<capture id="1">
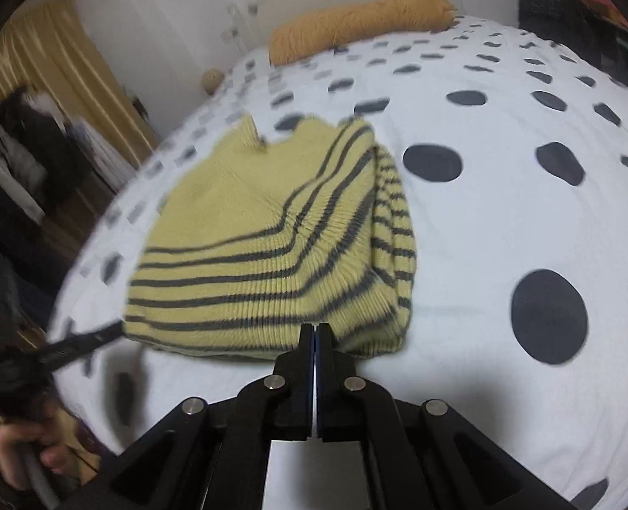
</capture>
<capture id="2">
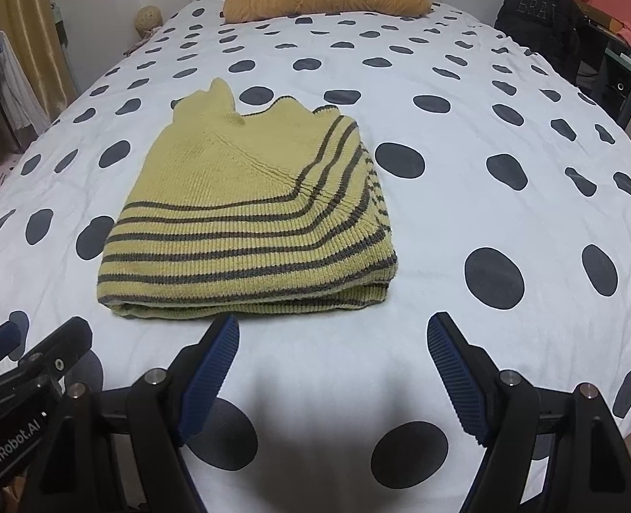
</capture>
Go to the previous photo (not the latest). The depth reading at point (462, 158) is 21.1 cm.
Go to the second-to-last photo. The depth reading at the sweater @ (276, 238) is 16.0 cm.
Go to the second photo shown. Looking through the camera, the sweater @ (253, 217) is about 22.6 cm away.
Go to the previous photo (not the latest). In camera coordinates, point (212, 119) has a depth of 68.0 cm.
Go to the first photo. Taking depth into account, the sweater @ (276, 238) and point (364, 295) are 6.9 cm apart.
